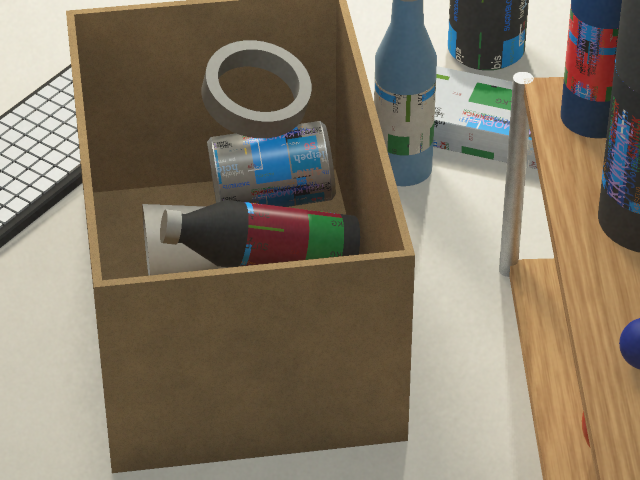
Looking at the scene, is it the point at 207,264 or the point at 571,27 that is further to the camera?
the point at 207,264

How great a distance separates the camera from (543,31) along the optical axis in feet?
7.655

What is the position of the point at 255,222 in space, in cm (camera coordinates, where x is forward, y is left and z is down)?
(188.7, 5.7, -1.5)

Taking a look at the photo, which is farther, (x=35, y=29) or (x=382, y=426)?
(x=35, y=29)

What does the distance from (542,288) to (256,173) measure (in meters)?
0.293

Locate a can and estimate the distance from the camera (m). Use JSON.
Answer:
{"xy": [274, 167], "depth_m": 1.944}

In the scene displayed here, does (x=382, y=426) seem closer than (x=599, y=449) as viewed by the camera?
No

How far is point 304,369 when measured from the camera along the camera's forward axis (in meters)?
1.804

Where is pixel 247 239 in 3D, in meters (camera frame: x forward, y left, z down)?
(1.883, 0.064, 0.000)

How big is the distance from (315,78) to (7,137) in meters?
0.331

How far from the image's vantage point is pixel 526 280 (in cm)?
201.6

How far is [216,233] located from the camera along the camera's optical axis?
6.170 feet

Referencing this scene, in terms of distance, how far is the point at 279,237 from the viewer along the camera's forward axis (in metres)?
1.890

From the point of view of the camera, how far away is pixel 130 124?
81.81 inches

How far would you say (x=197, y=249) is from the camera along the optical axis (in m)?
1.893

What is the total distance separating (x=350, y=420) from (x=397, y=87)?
0.368 metres

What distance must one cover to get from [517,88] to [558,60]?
0.415 meters

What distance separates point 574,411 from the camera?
1889 mm
